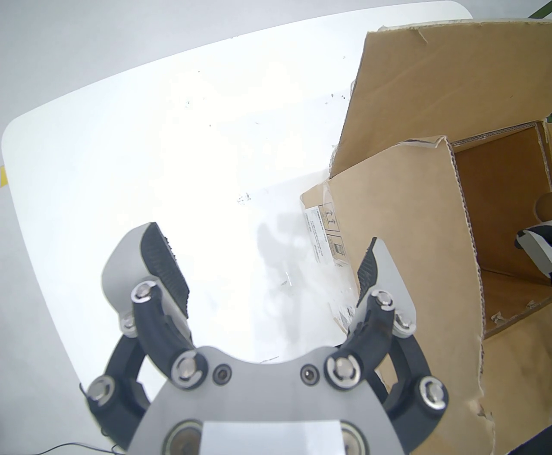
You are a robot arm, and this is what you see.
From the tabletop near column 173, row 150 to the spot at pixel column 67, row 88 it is 25.4 centimeters.
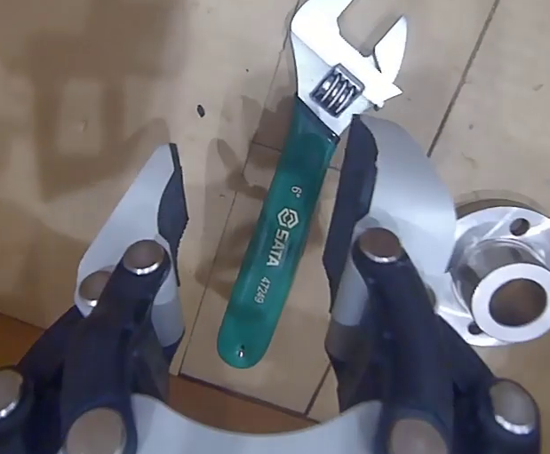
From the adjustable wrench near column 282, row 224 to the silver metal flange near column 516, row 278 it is 8.3 centimeters.
